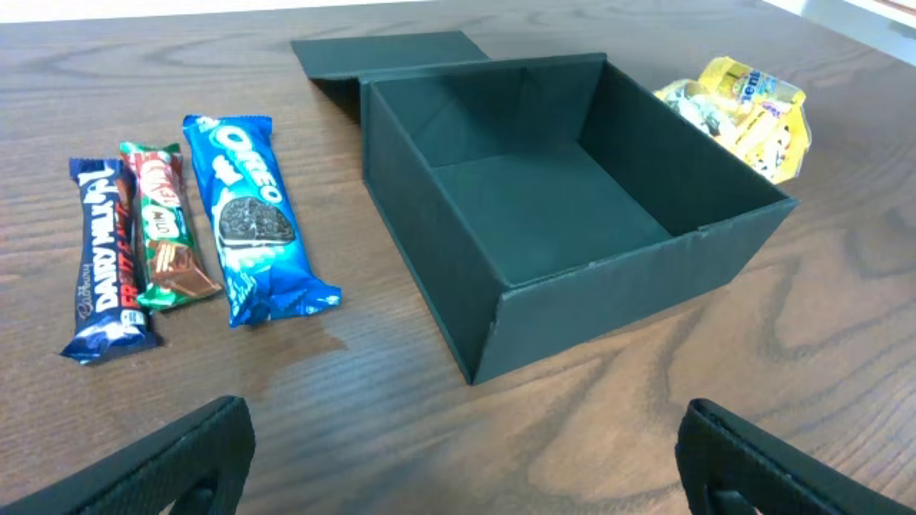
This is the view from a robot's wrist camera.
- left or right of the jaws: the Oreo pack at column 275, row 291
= left
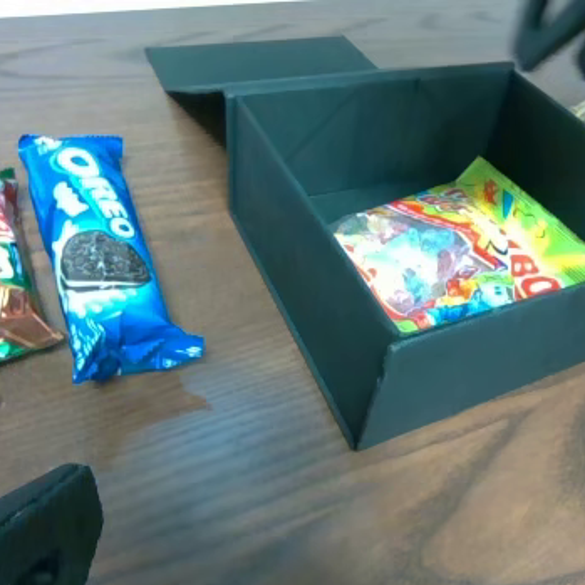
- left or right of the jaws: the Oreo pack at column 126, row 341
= left
